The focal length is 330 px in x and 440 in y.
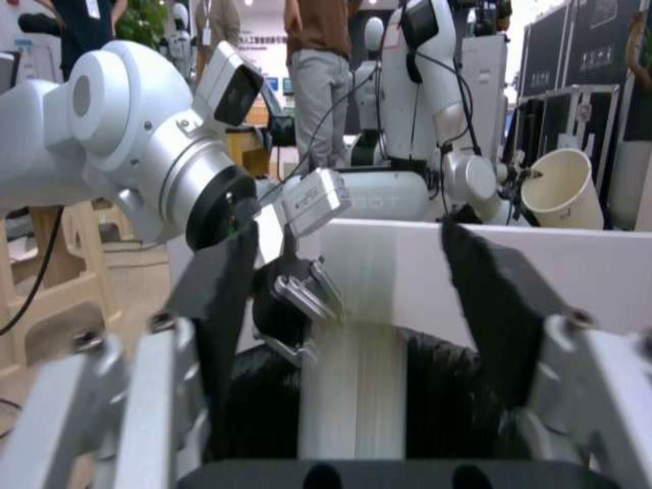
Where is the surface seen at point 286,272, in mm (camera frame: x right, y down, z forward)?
(-31, 16, 253)

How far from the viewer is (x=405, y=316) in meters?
0.61

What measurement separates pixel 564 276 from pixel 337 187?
513 mm

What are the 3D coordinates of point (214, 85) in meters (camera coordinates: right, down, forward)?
(-0.092, -0.098, 0.271)

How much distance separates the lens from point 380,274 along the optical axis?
23.45 inches

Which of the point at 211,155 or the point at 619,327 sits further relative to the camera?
the point at 619,327

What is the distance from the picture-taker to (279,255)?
257 mm

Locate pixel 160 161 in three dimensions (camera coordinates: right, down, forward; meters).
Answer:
(-0.141, -0.053, 0.278)

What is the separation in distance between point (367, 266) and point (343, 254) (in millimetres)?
47

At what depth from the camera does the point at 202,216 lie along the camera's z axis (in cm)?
27.5

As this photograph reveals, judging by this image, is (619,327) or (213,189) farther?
(619,327)

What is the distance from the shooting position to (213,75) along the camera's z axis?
0.881 ft

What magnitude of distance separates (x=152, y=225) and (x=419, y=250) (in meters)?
0.43

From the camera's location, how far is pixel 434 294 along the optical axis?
1.948ft

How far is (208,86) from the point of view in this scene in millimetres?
273

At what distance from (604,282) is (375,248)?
1.293ft

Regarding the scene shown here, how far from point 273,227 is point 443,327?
0.45 m

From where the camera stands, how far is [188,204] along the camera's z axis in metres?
0.28

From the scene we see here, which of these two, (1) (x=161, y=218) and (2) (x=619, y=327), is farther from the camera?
(2) (x=619, y=327)

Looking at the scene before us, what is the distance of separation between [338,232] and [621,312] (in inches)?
19.77

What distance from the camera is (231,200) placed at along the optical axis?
28.2cm
